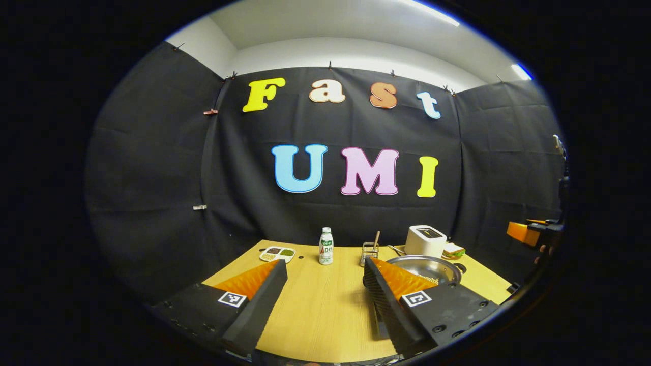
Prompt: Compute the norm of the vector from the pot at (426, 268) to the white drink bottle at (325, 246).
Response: ~43.1 cm

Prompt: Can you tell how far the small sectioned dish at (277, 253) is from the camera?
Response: About 71.4 cm from the camera.

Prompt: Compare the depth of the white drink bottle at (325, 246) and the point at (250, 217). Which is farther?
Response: The point at (250, 217) is the farther one.

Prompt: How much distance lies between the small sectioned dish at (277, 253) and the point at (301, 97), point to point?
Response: Estimated: 108.5 cm.

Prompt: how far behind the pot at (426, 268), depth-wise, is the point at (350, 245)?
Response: 51.6 cm more distance.

